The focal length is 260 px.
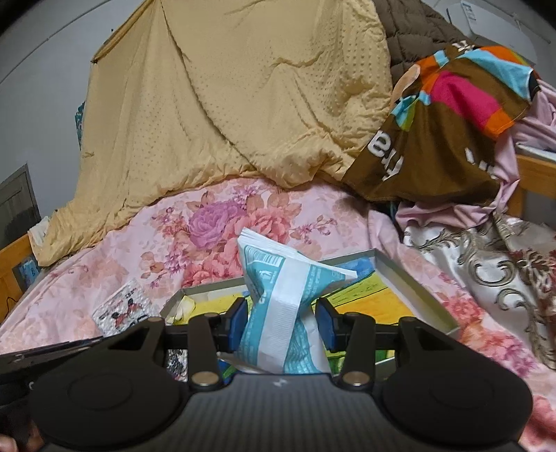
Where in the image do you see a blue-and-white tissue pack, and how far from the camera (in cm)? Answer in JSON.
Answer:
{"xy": [285, 296], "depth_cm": 12.1}

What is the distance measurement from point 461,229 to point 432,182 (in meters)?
0.094

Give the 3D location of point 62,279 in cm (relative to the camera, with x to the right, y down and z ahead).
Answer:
(-42.1, 7.0, 35.9)

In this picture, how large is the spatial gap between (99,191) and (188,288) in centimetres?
61.6

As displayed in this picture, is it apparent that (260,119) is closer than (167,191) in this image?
No

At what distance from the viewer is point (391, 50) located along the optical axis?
496 mm

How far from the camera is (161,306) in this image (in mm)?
396

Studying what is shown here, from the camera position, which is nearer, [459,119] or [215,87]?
[459,119]

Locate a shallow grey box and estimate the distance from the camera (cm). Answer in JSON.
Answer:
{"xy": [410, 289], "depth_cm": 29.8}

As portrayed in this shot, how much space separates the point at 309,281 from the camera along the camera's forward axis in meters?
0.128

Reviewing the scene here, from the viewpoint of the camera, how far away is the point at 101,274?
17.41 inches

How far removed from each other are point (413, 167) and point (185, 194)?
0.531 metres

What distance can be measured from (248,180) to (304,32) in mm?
644

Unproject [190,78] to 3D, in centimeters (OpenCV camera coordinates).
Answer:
(-32.1, -57.7, 73.8)

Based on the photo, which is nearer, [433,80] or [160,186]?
[433,80]

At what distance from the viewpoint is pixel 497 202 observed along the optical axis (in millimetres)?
308

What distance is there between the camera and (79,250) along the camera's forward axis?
54.8 centimetres

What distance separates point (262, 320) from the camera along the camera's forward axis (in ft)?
0.383

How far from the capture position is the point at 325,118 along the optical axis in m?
0.694
